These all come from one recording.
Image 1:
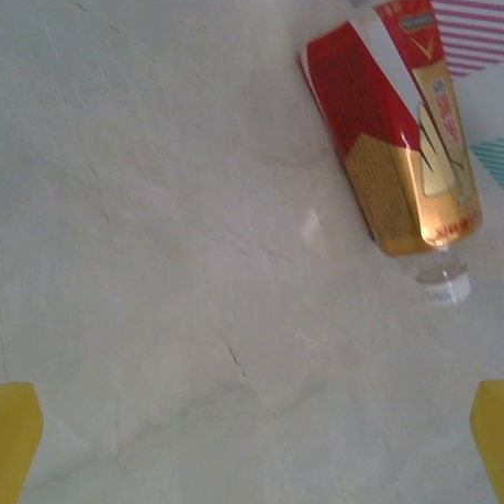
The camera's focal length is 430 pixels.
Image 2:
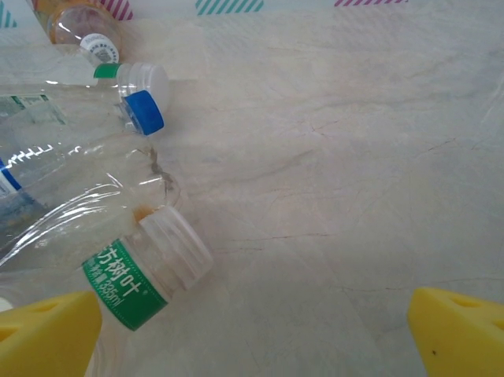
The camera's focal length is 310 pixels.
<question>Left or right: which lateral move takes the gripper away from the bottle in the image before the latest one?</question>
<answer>left</answer>
